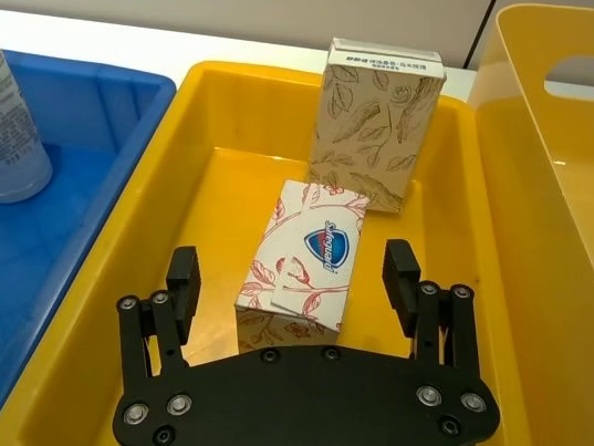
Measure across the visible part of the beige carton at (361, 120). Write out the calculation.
Actual span ≈ 6.3 cm
Opposite edges: (318, 109), (424, 137)
Span in pixels = √((424 − 318)² + (137 − 109)²) = 110 px
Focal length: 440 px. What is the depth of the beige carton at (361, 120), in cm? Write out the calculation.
Depth = focal length × actual span / span in pixels = 440 × 6.3 / 110 = 25.2 cm
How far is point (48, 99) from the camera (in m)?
0.290
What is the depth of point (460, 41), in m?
0.422
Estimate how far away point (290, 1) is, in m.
0.416
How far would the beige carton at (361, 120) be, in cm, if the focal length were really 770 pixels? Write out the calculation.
Depth = focal length × actual span / span in pixels = 770 × 6.3 / 110 = 44.1 cm
